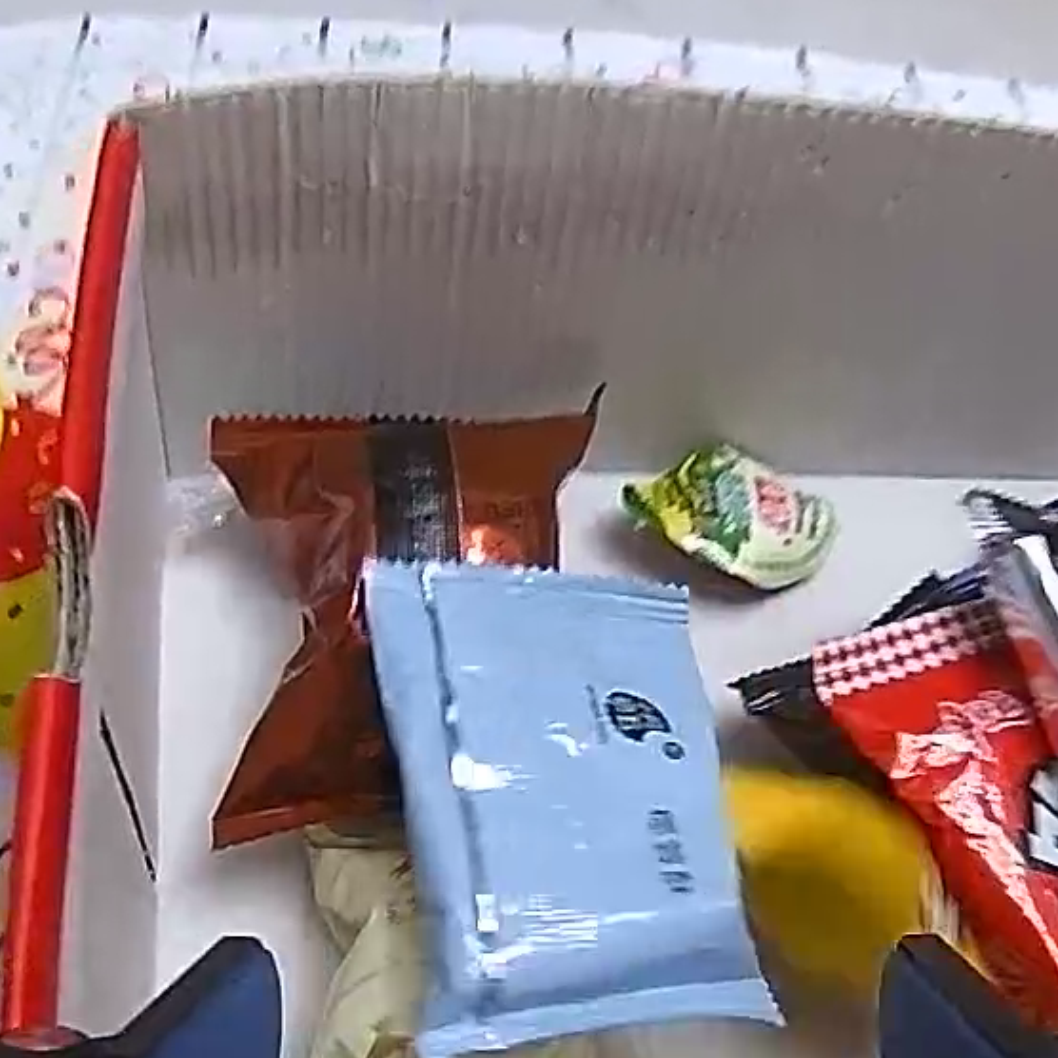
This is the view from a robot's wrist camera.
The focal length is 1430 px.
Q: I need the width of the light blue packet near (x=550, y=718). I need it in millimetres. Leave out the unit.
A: 51
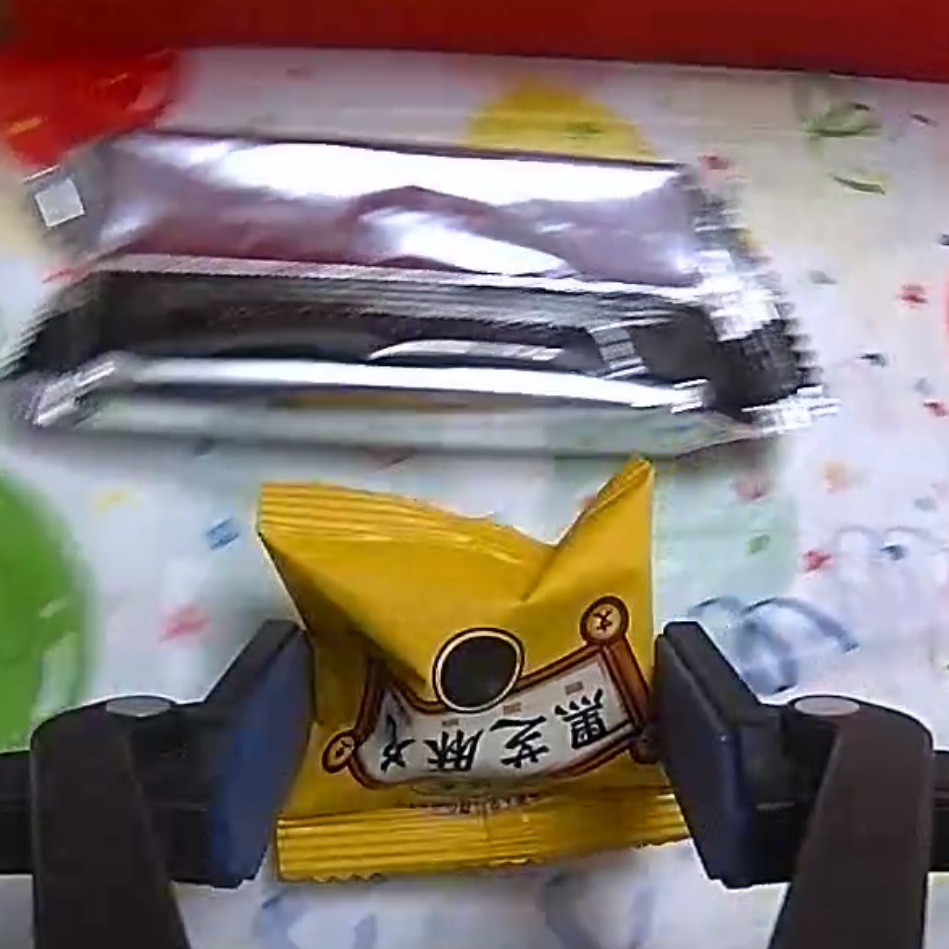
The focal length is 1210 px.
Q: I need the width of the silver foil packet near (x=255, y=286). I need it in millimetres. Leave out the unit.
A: 48
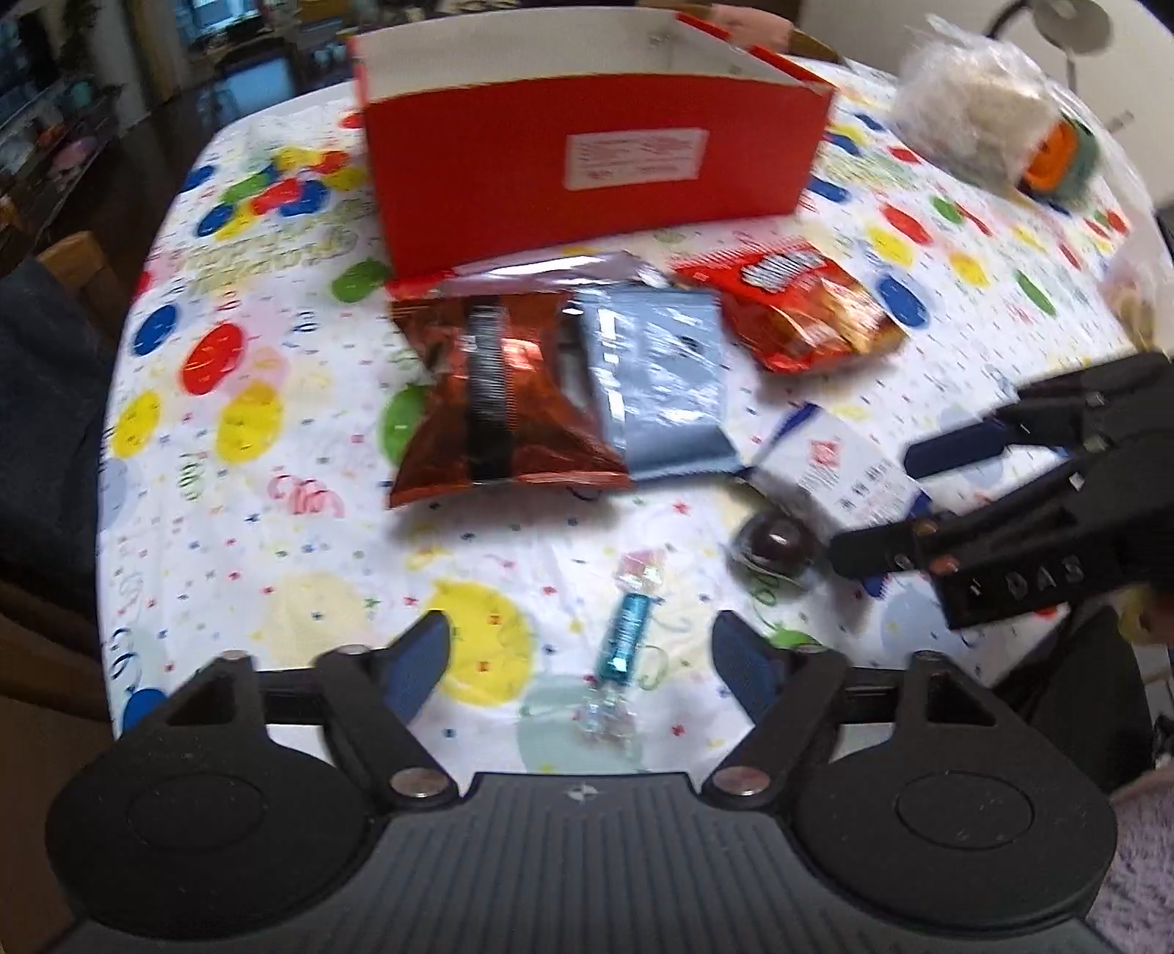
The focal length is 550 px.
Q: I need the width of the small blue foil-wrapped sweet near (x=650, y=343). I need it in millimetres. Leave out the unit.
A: 54
